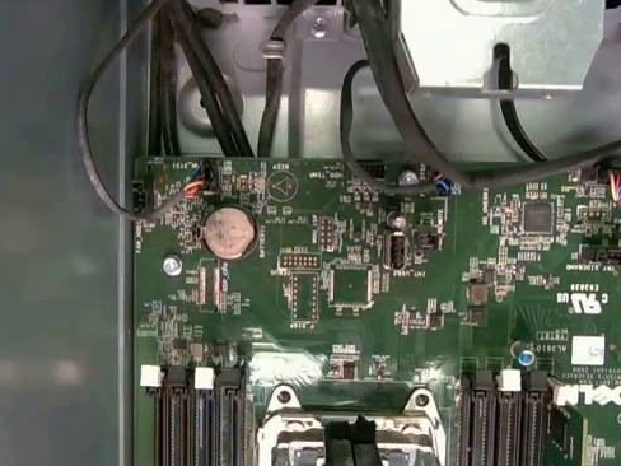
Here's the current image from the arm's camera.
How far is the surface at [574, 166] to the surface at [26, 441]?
20.3 cm or so.

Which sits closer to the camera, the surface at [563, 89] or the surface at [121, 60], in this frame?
I'd say the surface at [563, 89].

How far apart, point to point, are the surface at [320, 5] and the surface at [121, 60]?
Looks like 8.2 cm.

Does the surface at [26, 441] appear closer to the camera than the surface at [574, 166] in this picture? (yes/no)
yes

